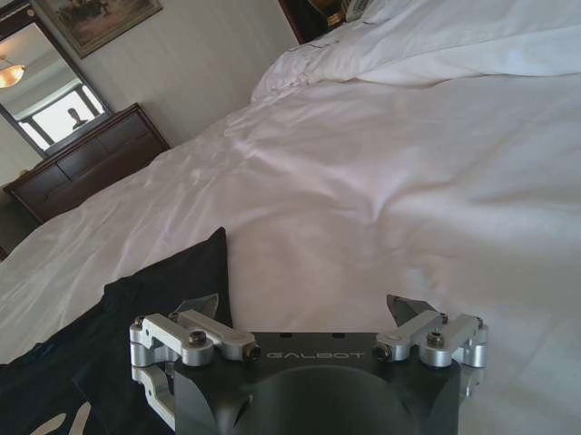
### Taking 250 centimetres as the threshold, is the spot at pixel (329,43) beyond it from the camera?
nope

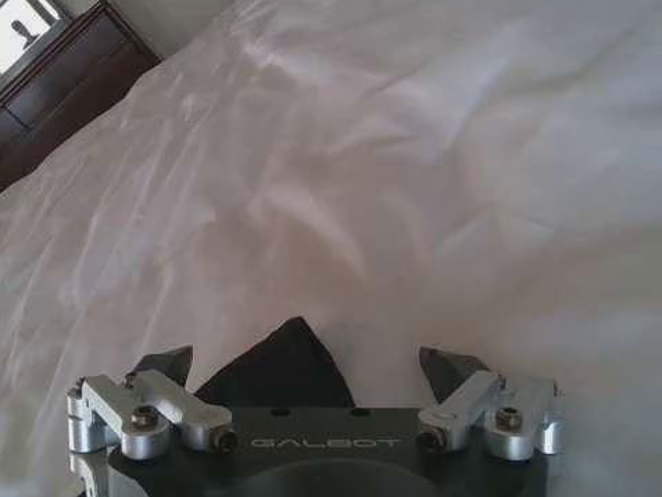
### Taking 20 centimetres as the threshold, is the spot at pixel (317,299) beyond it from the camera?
yep

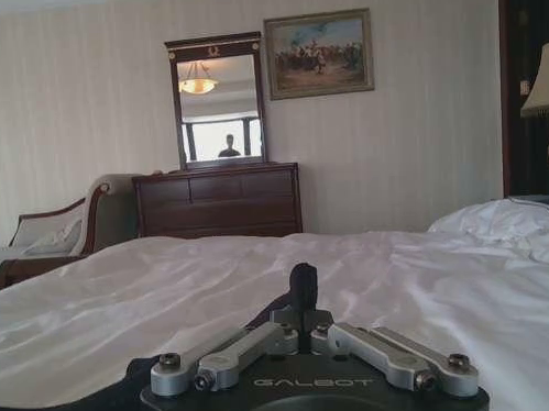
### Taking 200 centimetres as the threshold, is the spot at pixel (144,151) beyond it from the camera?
yep

